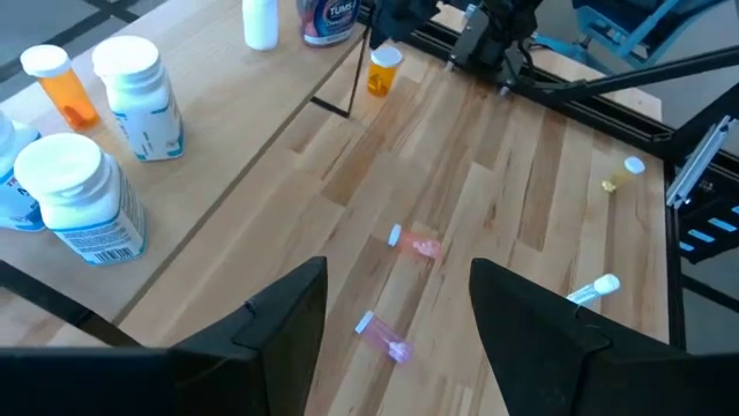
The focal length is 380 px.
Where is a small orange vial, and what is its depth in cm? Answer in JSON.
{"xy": [44, 58], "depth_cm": 25.9}
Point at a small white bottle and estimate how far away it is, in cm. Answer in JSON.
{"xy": [71, 175], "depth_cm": 19.8}
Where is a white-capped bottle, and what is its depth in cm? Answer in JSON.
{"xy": [19, 206], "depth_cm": 23.6}
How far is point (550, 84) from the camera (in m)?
0.659
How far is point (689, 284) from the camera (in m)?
1.626
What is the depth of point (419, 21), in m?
0.456
